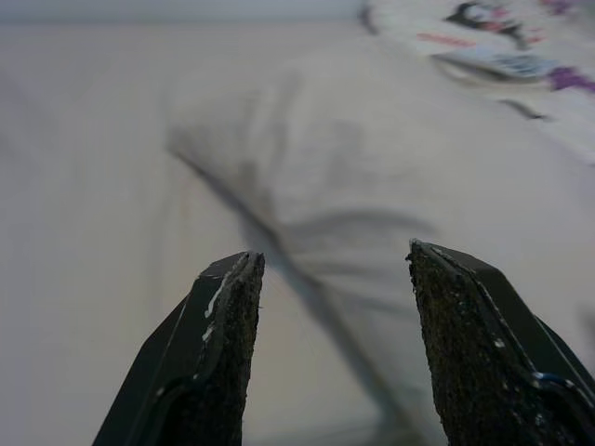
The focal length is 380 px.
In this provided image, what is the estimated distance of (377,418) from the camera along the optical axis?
0.341 meters

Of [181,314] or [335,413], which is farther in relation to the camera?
[335,413]

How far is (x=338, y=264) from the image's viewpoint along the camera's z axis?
1.092ft

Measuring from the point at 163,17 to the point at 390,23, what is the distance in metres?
0.509

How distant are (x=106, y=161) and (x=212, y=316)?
503mm

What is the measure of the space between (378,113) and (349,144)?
0.049 meters

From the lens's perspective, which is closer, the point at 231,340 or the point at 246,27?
the point at 231,340

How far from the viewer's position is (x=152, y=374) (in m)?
0.062

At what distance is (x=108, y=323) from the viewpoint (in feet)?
1.196

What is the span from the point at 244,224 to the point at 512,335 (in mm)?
404

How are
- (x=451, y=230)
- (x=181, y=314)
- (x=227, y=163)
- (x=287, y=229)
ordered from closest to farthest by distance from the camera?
(x=181, y=314)
(x=451, y=230)
(x=287, y=229)
(x=227, y=163)

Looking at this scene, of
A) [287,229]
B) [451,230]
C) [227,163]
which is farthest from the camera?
[227,163]

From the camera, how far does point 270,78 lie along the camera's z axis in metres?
0.433

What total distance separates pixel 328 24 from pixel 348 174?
0.702 meters

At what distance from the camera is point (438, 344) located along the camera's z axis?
8.8 cm

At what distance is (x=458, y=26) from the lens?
85.4cm

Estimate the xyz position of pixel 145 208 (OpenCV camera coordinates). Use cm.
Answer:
(-18.7, -1.8, 45.5)

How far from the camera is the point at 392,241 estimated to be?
0.305 metres

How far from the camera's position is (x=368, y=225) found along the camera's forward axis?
318mm

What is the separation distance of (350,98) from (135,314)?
305 mm

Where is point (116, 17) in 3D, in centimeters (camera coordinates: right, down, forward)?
(-40.7, -45.5, 82.9)

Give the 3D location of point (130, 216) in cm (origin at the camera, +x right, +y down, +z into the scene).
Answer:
(-20.1, -0.7, 44.5)

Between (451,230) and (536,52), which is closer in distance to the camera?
(451,230)
